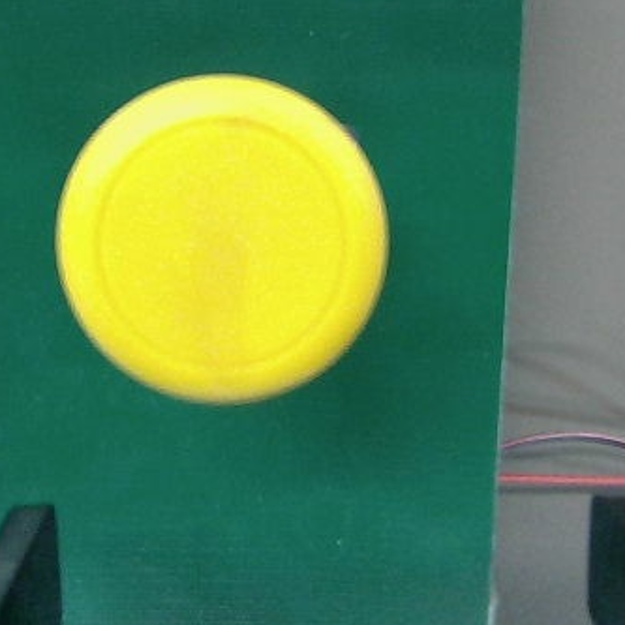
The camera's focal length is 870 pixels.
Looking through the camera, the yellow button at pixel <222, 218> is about 13.5 cm away.
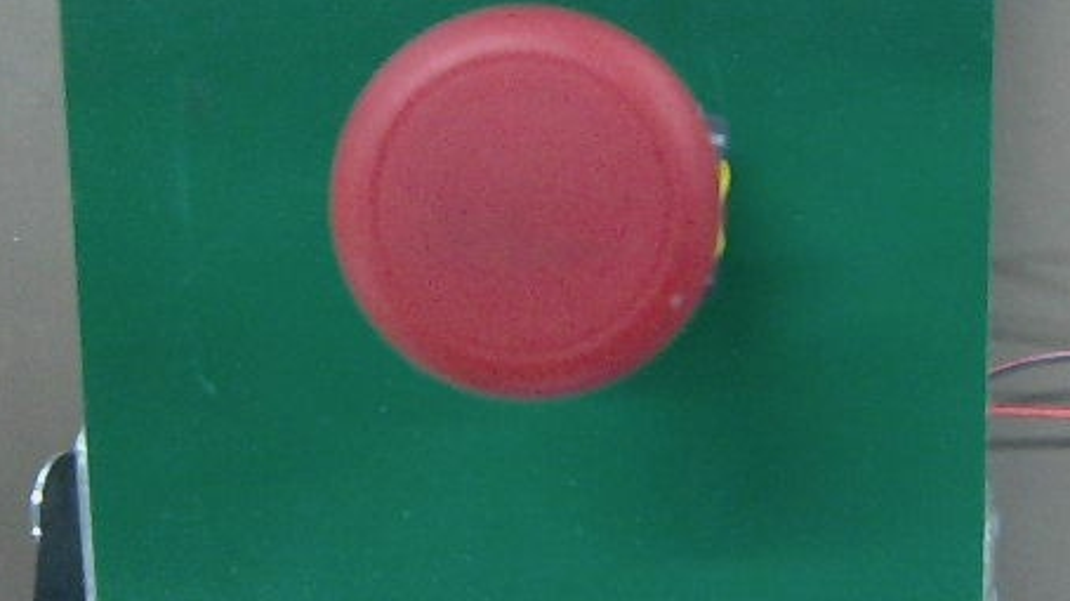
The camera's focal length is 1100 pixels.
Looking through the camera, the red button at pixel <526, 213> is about 13.4 cm away.
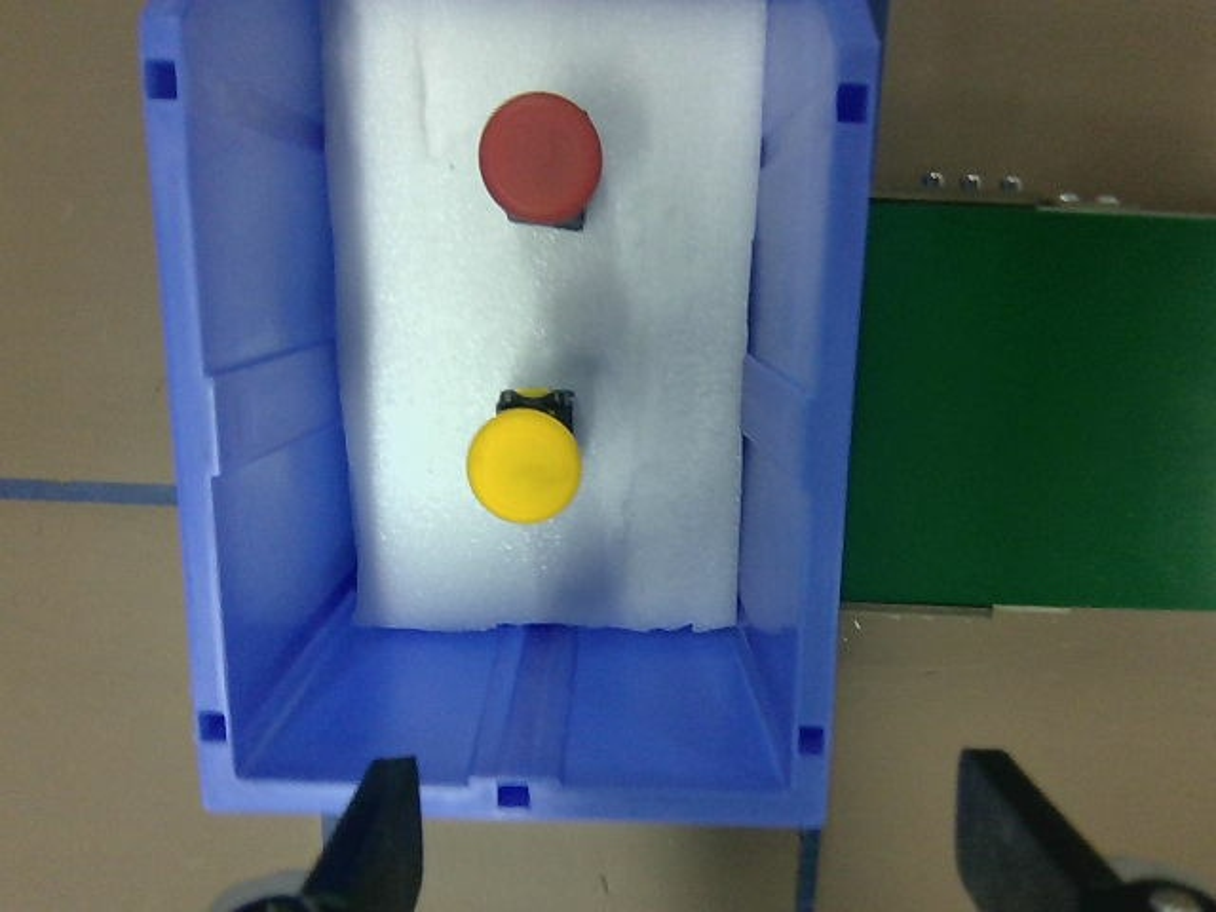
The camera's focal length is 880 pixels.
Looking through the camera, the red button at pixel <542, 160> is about 27.5 cm away.
